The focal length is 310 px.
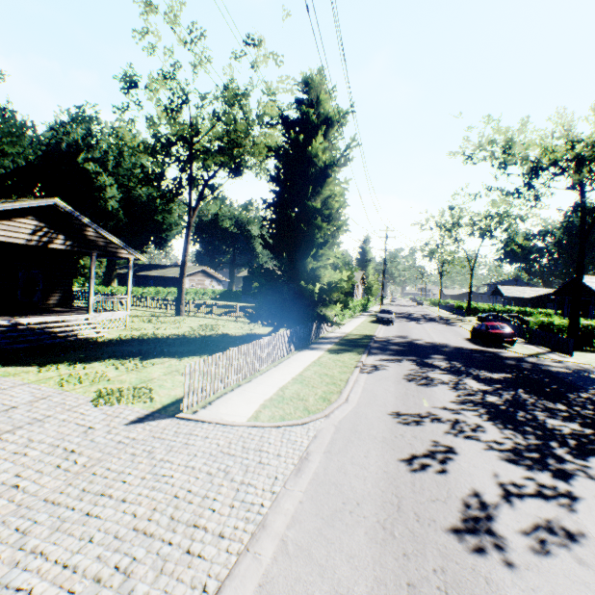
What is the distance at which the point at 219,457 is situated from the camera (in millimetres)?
5962

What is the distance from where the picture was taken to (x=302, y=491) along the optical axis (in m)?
5.17

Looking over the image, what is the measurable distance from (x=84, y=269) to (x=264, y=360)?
6544cm

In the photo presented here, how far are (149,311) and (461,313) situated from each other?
1931 inches

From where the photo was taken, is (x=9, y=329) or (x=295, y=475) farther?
(x=9, y=329)

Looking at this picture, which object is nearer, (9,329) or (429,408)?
(429,408)

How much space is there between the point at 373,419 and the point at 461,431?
2.24 meters

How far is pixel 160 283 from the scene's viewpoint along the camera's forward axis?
2155 inches

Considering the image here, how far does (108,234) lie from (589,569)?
2067 centimetres

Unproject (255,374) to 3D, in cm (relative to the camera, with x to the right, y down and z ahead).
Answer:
(-154, 282, 1142)

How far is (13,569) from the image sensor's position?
11.6ft

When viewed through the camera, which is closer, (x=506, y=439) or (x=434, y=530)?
(x=434, y=530)

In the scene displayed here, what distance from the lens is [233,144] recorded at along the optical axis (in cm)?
2640

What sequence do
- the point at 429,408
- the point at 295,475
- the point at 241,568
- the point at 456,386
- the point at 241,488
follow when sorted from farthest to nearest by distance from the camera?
1. the point at 456,386
2. the point at 429,408
3. the point at 295,475
4. the point at 241,488
5. the point at 241,568

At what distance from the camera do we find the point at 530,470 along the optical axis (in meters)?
6.31

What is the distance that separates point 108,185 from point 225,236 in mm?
25293

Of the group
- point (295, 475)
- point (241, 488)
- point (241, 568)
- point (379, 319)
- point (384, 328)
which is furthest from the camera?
point (379, 319)

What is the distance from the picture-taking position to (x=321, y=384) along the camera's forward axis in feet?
35.1

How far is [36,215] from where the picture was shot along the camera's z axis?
14.3 m

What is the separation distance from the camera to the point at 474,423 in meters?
8.52

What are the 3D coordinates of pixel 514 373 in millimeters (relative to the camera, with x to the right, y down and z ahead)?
(10447, 3633, 14723)

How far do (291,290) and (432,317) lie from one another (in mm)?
37219

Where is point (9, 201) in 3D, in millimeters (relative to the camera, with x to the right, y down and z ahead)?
(-12962, -4312, 13978)
